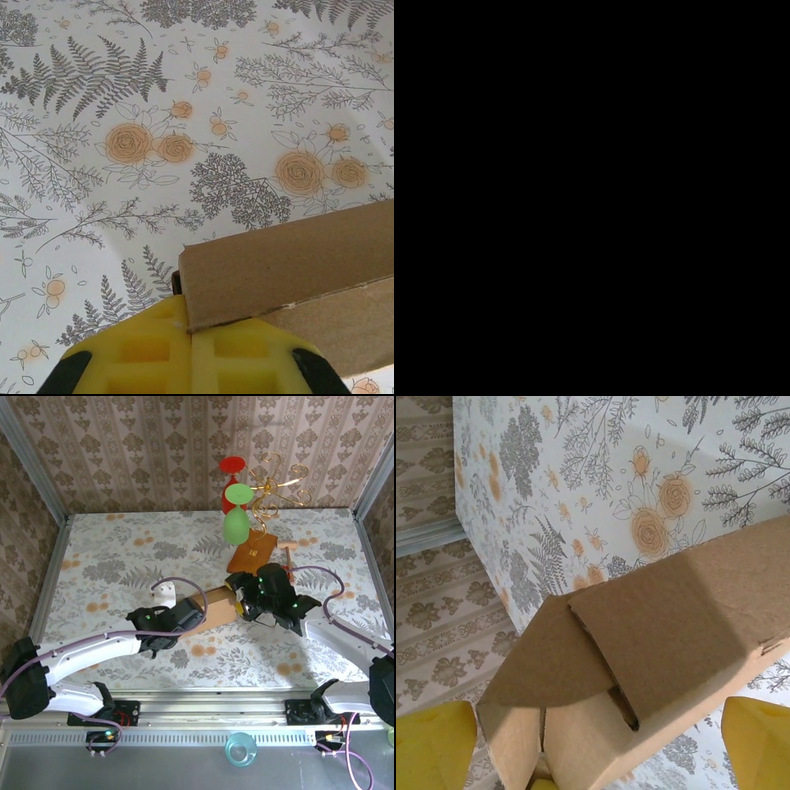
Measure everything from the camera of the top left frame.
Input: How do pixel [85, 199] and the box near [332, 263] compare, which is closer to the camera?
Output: The box near [332, 263]
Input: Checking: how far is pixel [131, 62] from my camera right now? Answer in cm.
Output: 30.6cm
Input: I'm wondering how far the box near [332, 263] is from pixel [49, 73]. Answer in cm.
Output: 30.3cm
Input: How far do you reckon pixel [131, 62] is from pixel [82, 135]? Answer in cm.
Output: 9.0cm
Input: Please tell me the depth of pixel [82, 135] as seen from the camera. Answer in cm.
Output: 27.6cm
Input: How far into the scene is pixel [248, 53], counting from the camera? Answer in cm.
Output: 31.3cm
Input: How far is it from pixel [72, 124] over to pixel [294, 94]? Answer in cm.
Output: 20.3cm
